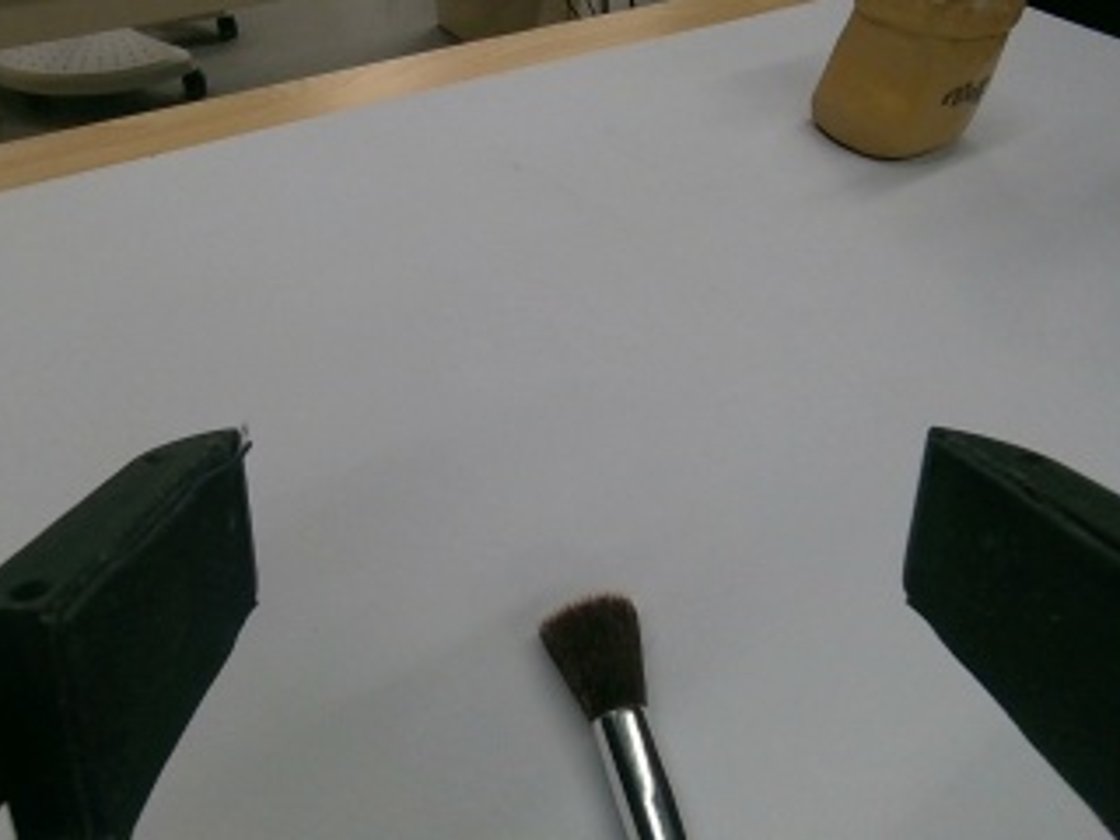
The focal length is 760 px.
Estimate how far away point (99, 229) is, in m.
0.332
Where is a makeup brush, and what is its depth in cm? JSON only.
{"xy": [589, 635], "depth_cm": 19.7}
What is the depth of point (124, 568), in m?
0.068
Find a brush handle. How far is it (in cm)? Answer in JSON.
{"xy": [621, 729], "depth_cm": 18.4}
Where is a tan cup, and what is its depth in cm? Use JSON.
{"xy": [915, 57], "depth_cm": 35.2}
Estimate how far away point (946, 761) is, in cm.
18.4
